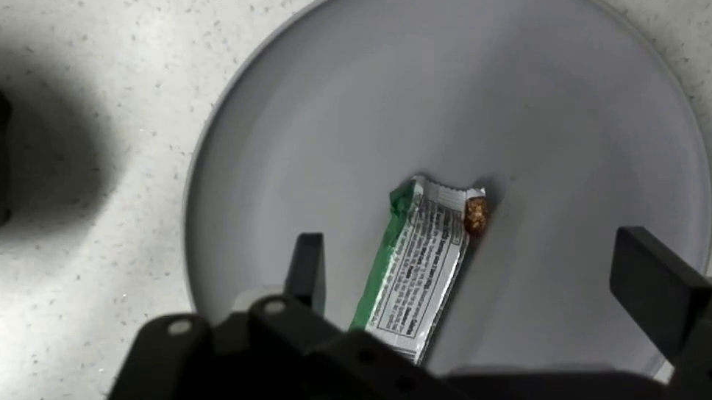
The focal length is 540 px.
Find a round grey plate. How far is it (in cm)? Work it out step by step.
Location: (456, 73)
Edges: (192, 166), (707, 166)
Size in the image = 707 − 192 = 515 px
True size ≈ 25.7 cm
Distance from the camera = focal length × true size ÷ size in the image = 540 × 25.7 ÷ 515 = 26.9 cm
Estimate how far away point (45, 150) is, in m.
0.26
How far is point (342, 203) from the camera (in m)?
0.27
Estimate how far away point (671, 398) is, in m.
0.08
